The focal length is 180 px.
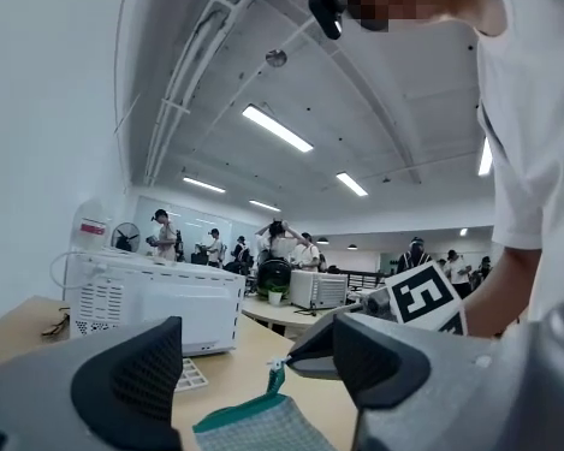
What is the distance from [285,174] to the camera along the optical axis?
5.504 meters

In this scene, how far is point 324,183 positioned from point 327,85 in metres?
3.488

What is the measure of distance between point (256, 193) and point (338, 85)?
14.378 feet

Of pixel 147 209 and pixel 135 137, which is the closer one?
pixel 135 137

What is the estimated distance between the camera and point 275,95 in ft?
8.905

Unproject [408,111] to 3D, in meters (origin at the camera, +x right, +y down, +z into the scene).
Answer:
(2.110, -1.857, 2.429)

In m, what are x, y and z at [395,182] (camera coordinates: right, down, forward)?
(3.298, -1.251, 4.863)

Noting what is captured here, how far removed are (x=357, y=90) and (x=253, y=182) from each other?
14.940 feet

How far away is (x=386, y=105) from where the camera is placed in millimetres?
2410

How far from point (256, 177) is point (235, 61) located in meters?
3.921

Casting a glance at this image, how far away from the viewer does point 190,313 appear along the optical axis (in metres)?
0.393

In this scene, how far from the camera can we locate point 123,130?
1.545 meters

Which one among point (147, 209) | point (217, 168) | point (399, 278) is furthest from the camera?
point (217, 168)

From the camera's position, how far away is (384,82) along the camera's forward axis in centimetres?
203.7

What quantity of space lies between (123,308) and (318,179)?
18.714 ft

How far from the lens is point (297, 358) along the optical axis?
18.2 cm

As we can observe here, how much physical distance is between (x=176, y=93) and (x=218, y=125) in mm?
2010

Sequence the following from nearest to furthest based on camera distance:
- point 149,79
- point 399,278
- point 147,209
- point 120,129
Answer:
point 399,278 → point 120,129 → point 149,79 → point 147,209

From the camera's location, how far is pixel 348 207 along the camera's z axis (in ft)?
18.601

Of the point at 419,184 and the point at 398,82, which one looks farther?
the point at 419,184

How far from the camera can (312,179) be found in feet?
18.394

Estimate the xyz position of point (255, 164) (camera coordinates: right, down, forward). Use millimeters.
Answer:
(-749, -1798, 5099)

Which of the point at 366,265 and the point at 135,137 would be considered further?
the point at 366,265
